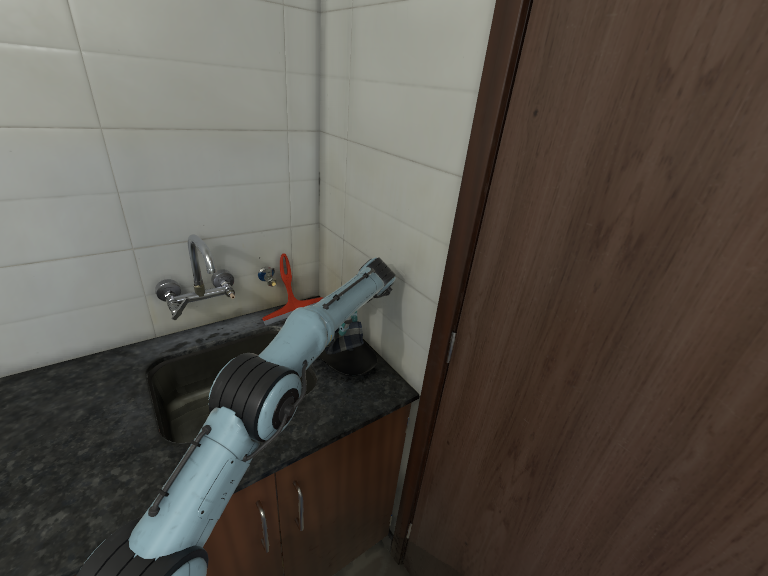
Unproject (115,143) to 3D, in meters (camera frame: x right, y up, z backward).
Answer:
(-0.635, 0.342, -0.866)

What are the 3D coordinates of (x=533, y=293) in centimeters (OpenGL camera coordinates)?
(27.2, -1.0, -66.8)

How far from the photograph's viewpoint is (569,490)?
2.296 feet

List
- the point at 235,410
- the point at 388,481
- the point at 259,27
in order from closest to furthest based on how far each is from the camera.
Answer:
the point at 235,410 < the point at 259,27 < the point at 388,481

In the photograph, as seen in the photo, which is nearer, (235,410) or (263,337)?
(235,410)

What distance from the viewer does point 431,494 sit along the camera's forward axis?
110.7 cm

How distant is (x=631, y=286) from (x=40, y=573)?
103.4 cm

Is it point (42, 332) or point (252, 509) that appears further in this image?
point (42, 332)

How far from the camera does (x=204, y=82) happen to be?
0.914m

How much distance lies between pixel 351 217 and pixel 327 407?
0.547 m

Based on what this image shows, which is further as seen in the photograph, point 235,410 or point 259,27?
point 259,27

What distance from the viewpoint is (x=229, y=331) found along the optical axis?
118.7 cm

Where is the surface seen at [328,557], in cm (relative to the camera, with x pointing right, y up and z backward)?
(-17.9, -87.2, -118.5)

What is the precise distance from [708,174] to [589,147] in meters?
0.149

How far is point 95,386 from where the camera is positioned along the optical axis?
3.090ft

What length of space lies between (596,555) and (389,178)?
2.930 feet

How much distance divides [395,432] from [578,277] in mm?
713

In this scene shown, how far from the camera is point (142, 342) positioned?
1103 mm

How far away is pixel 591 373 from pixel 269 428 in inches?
20.49

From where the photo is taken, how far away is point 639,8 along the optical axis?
1.494 feet

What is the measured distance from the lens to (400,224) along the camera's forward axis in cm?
92.1

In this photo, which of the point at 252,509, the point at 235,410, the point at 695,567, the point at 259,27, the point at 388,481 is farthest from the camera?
the point at 388,481

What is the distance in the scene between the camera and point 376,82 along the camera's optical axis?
875 millimetres
